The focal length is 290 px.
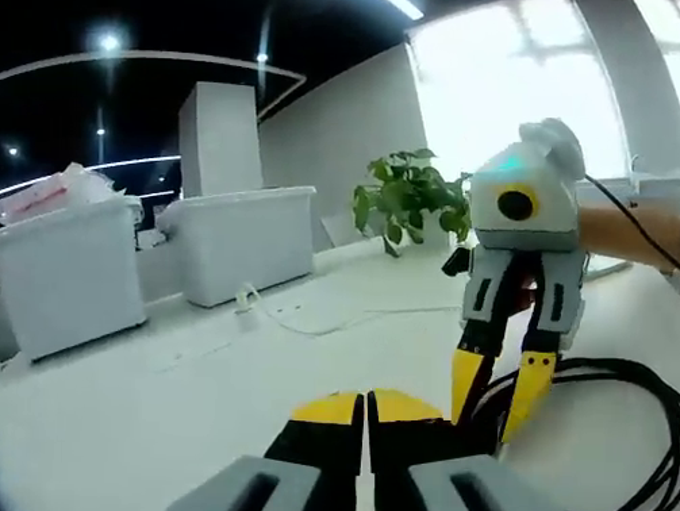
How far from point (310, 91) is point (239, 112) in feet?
3.657

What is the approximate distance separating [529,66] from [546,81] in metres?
0.203

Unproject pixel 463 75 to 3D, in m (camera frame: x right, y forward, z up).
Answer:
(1.080, 2.036, 1.652)

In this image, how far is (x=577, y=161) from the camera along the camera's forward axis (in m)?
0.128

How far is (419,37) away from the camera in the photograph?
86.14 inches

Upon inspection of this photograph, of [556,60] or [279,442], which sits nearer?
[279,442]

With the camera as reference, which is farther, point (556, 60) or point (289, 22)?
point (289, 22)

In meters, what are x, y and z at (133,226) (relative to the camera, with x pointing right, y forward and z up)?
(-0.455, 0.501, 0.061)

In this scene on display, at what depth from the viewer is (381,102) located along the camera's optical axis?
2.667m

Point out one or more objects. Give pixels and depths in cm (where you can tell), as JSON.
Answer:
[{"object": "potted plant", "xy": [404, 193], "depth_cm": 78.7}, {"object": "thin white cord", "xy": [321, 334]}, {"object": "cable", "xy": [661, 444]}]

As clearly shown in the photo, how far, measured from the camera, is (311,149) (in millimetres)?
3489

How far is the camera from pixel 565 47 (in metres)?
1.285

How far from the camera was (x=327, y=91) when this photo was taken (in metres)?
3.147

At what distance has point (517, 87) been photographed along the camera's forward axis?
1.740m

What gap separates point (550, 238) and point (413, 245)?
837mm

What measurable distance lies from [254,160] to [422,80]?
1.942m

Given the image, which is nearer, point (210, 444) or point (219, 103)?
point (210, 444)

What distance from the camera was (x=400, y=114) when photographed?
2554mm
